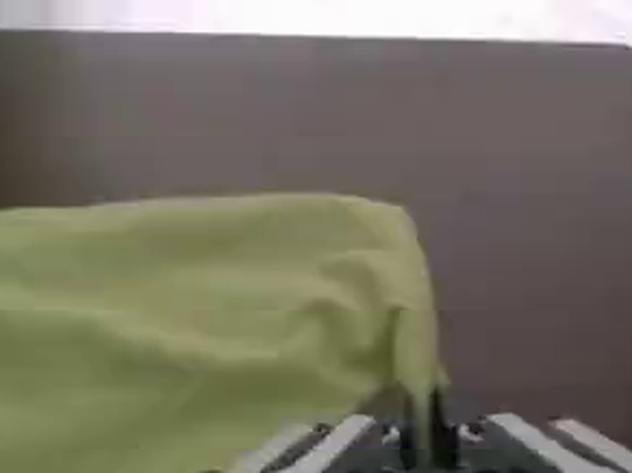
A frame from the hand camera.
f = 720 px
Compute the norm of the vector from the shirt at [57, 367] to the spot at pixel [385, 233]. Approx. 14.0 cm
Depth order question: does the spot at pixel [407, 87] come after the shirt at [57, 367] going away from the camera? Answer yes or no. Yes
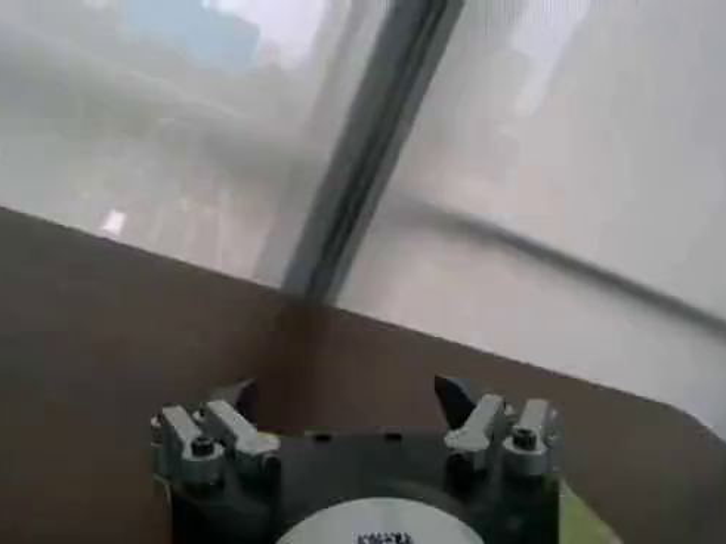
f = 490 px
Compute the norm of the vector from the spot at pixel [79, 135] to the spot at pixel [129, 198]. Approx. 10.7 cm
Depth order question: does the spot at pixel [79, 135] come after the spot at pixel [711, 441] going away from the camera? Answer yes or no. No
